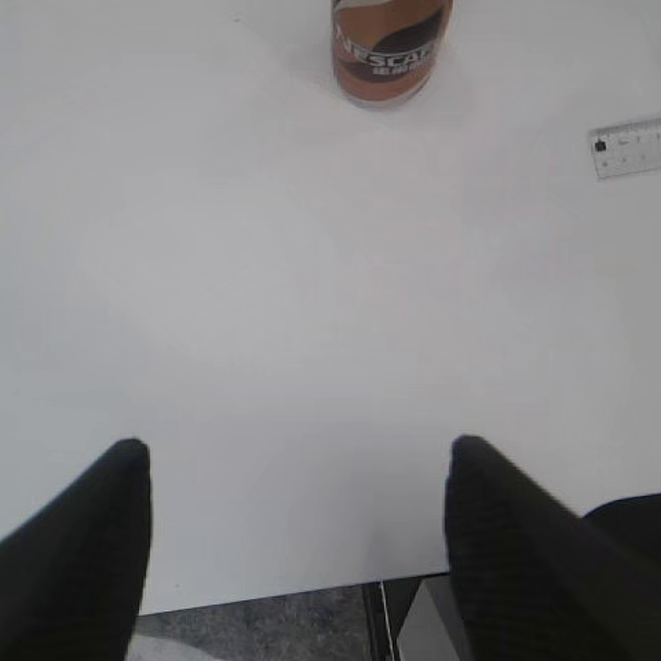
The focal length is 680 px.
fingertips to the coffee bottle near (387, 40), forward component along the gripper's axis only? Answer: 9.3 in
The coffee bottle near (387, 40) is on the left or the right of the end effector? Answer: right
